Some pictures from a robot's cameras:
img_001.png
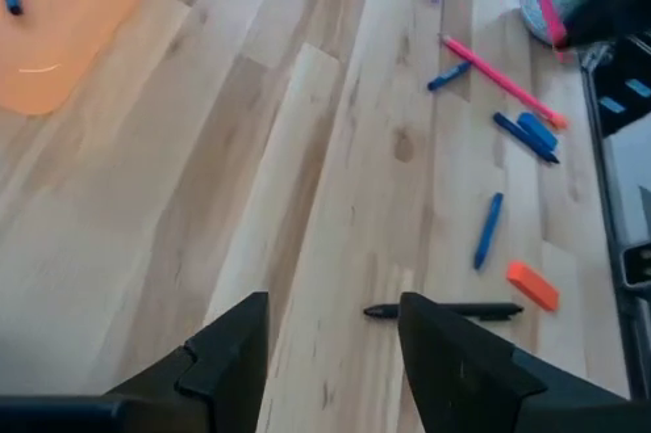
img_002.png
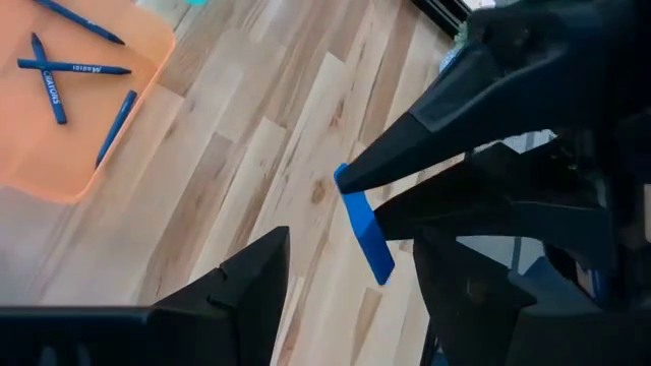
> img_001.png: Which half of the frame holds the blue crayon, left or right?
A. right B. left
A.
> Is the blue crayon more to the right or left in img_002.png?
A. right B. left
B.
